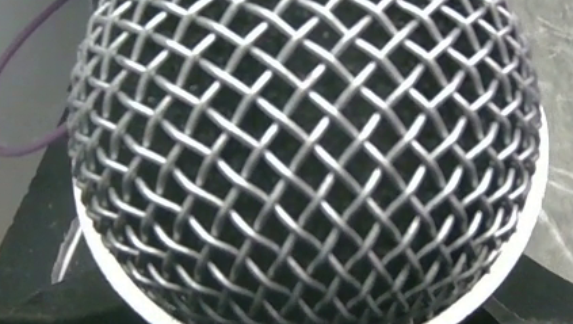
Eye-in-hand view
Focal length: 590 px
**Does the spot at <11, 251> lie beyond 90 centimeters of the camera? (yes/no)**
no

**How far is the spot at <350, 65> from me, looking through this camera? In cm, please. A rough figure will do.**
approx. 6 centimeters

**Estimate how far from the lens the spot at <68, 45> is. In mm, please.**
approx. 532 millimeters

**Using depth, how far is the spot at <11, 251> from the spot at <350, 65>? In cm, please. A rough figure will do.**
approx. 46 centimeters

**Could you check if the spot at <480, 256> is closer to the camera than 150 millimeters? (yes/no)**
yes

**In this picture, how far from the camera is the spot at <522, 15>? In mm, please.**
approx. 488 millimeters

